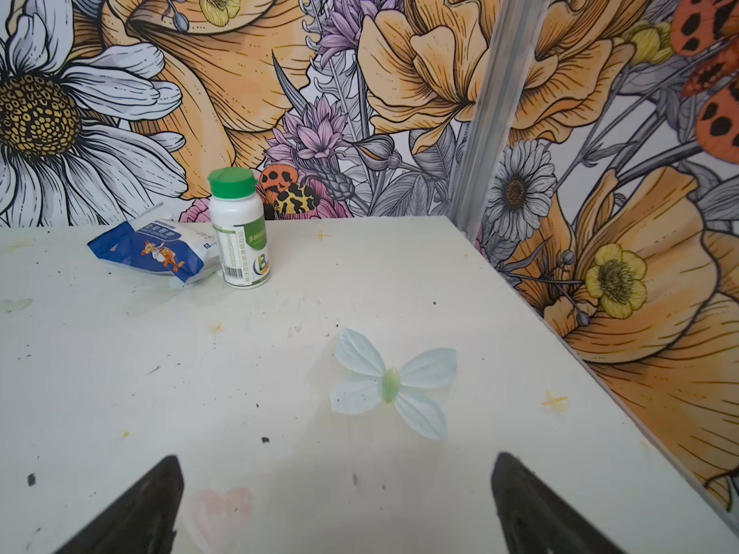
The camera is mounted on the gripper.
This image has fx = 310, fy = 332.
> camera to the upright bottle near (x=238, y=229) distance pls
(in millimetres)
approx. 280 millimetres
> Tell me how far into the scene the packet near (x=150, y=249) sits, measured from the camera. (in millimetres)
approx. 300 millimetres
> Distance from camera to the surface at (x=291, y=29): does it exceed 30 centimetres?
yes
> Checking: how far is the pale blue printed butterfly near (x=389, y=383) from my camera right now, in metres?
approx. 0.244 metres
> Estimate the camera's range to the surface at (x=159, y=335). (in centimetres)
approx. 25.5 centimetres
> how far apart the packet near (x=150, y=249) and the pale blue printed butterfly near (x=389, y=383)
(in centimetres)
approx. 27.0 centimetres
